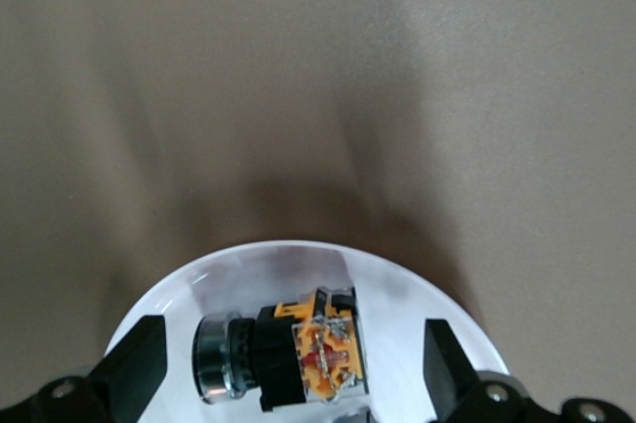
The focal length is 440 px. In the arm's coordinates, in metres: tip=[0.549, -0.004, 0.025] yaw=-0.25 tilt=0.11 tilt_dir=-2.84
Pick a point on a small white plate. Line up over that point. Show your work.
Small white plate: pixel (416, 292)
Spot straight below the gripper: (300, 324)
Error right in the image ≈ 0.047 m
Error up in the image ≈ 0.003 m
Image right, in the arm's axes = (cos(yaw), sin(yaw)) = (cos(-0.25), sin(-0.25)) = (0.969, -0.247)
Image up, in the arm's axes = (-sin(yaw), cos(yaw)) = (0.247, 0.969)
Move = error right × image right + error up × image up = 0.047 × (0.969, -0.247) + 0.003 × (0.247, 0.969) = (0.046, -0.009) m
New position = tip + move = (0.549, -0.004) + (0.046, -0.009) = (0.595, -0.013) m
Length of the move = √(0.046² + (-0.009)²) = 0.047 m
Lined up already (within 0.02 m)? 0.047 ≥ 0.02, so no
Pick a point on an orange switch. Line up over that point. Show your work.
Orange switch: pixel (313, 351)
Spot straight below the gripper: (300, 324)
Error right in the image ≈ 0.005 m
Error up in the image ≈ -0.010 m
Image right, in the arm's axes = (cos(yaw), sin(yaw)) = (cos(-0.25), sin(-0.25)) = (0.969, -0.247)
Image up, in the arm's axes = (-sin(yaw), cos(yaw)) = (0.247, 0.969)
Move = error right × image right + error up × image up = 0.005 × (0.969, -0.247) + (-0.010) × (0.247, 0.969) = (0.002, -0.011) m
New position = tip + move = (0.549, -0.004) + (0.002, -0.011) = (0.551, -0.015) m
Length of the move = √(0.002² + (-0.011)²) = 0.011 m
Lined up already (within 0.02 m)? 0.011 < 0.02, so yes
